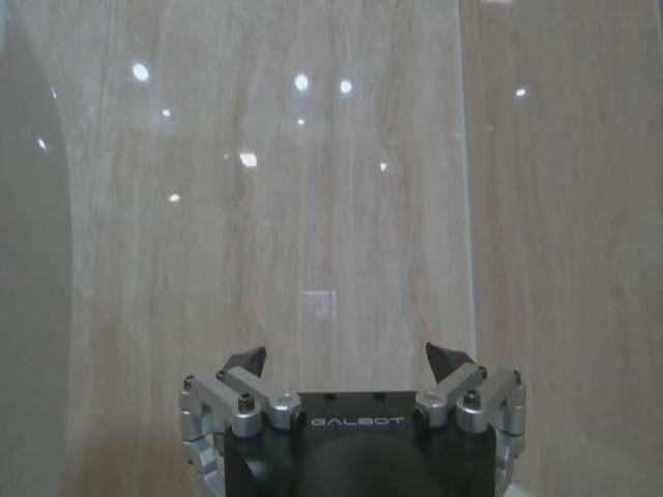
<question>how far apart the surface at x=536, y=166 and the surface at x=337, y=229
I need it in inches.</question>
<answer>8.9 inches.</answer>
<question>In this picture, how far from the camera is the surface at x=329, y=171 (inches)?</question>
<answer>16.9 inches.</answer>
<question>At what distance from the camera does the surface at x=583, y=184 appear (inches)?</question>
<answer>11.5 inches.</answer>
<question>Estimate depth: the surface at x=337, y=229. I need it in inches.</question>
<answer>16.3 inches.</answer>
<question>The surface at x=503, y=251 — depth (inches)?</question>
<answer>16.3 inches.</answer>
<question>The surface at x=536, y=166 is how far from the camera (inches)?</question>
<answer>14.0 inches.</answer>
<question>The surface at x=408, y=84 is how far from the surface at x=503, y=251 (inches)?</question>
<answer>8.2 inches.</answer>
